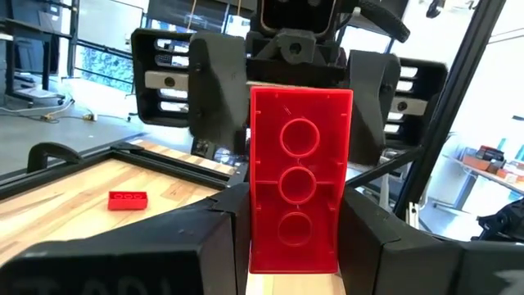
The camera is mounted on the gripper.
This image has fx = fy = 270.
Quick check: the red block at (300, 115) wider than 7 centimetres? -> No
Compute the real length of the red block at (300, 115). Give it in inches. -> 2.6 inches
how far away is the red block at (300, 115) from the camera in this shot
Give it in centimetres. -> 8.9 centimetres
